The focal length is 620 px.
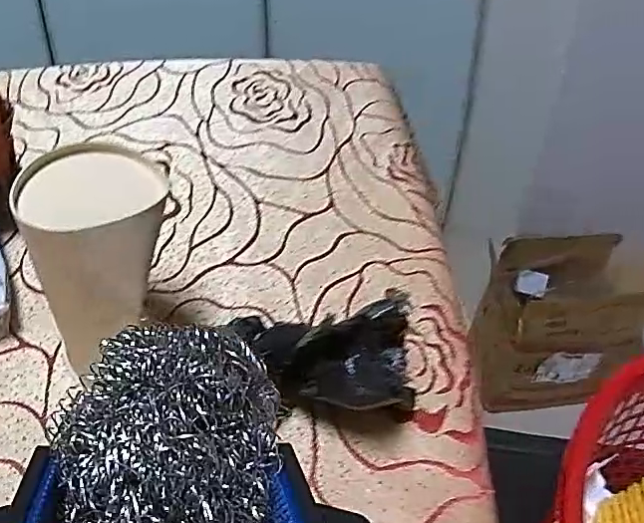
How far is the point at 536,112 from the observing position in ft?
2.941

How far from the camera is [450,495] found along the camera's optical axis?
211mm

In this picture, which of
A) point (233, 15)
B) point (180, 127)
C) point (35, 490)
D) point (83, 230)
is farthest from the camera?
point (233, 15)

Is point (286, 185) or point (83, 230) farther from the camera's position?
point (286, 185)

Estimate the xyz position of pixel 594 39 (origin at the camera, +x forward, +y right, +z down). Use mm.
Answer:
(760, 396, -307)

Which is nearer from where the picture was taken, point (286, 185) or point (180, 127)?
point (286, 185)

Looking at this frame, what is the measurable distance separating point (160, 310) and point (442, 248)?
5.62 inches

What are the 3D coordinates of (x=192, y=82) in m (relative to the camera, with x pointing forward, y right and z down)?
(0.422, -0.088, -0.130)

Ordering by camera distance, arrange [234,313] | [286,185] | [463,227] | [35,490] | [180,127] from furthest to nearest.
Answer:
[463,227]
[180,127]
[286,185]
[234,313]
[35,490]

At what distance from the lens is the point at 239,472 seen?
0.329ft

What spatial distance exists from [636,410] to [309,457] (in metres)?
0.184

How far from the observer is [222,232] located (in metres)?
0.304

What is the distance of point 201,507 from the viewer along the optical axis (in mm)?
95

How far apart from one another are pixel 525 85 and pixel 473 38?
17.3 centimetres

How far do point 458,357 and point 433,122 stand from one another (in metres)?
0.949

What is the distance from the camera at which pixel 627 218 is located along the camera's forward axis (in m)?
1.000

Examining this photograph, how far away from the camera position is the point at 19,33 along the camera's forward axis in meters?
0.878

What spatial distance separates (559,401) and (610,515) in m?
0.838

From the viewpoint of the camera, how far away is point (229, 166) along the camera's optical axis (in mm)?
346

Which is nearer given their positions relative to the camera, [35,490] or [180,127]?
[35,490]

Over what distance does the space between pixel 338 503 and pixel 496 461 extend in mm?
263

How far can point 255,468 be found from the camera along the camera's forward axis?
0.336 ft

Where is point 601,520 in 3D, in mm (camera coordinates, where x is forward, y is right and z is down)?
(277, 154, 126)
